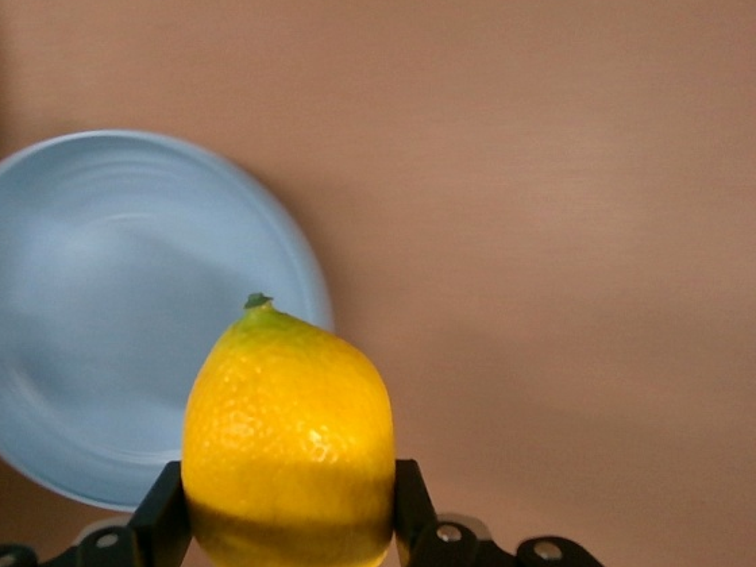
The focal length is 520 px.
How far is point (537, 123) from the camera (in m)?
0.250
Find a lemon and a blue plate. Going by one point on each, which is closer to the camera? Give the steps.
Lemon: pixel (289, 462), depth ≈ 12.4 cm
Blue plate: pixel (97, 261), depth ≈ 26.9 cm
Depths: 12.4 < 26.9
Closer: lemon
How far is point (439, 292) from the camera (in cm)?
27.0
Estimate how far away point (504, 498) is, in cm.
29.3
